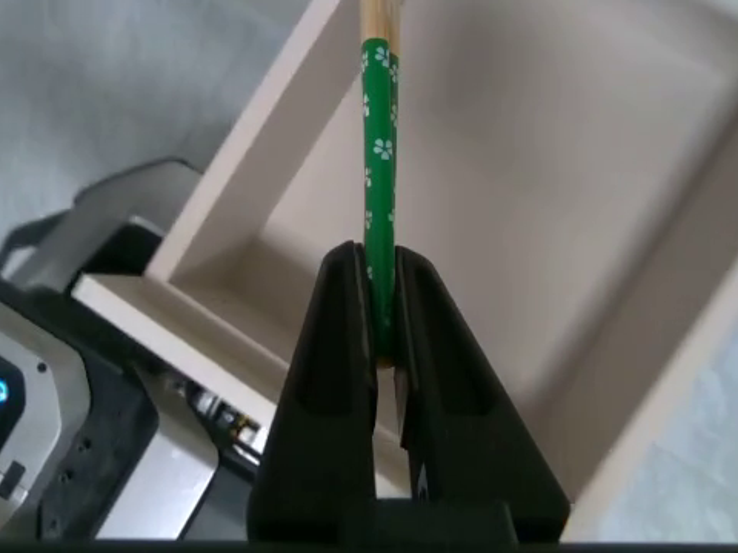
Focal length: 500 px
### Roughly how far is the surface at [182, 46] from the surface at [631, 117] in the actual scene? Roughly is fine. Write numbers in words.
sixty-nine centimetres

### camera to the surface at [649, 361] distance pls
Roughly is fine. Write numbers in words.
thirty-four centimetres

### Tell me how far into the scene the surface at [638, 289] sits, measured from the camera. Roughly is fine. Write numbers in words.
forty-two centimetres

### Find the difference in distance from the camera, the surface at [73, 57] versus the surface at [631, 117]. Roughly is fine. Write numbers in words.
thirty-eight centimetres

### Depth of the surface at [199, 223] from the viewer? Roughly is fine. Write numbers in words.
thirty-four centimetres

